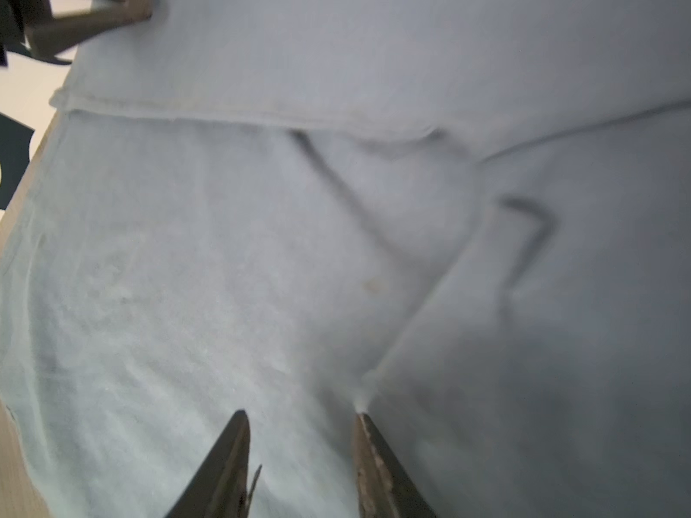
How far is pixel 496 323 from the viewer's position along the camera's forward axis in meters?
0.103

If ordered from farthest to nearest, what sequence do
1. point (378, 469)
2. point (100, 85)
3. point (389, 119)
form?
point (100, 85) > point (389, 119) > point (378, 469)

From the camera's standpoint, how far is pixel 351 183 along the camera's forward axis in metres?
0.128

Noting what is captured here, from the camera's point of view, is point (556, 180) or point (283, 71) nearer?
point (556, 180)

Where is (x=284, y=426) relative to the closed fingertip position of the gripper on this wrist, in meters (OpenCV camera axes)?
(-0.011, 0.015, 0.027)

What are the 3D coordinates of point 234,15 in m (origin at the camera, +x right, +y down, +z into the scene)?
(-0.072, -0.146, 0.178)

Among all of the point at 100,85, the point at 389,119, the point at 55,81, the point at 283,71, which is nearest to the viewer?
the point at 389,119

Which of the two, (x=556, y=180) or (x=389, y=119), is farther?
(x=389, y=119)

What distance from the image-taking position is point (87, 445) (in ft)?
0.515

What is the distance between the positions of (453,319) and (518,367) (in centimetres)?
2.2

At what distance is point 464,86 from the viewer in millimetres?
120

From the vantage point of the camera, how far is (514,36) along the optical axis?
0.118 metres

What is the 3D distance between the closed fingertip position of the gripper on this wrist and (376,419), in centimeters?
3.1

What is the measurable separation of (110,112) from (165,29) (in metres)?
0.079

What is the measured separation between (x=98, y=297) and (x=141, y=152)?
0.331 ft

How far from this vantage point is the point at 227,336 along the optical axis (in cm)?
13.5

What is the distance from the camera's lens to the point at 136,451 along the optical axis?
0.143 m

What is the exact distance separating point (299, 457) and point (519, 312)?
0.313 ft

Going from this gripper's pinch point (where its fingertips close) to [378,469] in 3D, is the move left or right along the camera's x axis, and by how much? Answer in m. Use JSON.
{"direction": "right", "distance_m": 0.023}

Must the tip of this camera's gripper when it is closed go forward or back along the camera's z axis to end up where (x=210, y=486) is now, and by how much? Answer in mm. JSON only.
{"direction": "back", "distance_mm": 30}

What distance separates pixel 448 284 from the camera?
109 mm

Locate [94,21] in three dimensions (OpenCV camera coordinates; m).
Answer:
(-0.162, -0.144, 0.166)

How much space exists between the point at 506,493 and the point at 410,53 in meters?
0.153

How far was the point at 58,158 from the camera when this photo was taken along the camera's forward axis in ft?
0.811

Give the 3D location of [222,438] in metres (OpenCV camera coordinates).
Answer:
(-0.035, 0.047, 0.077)
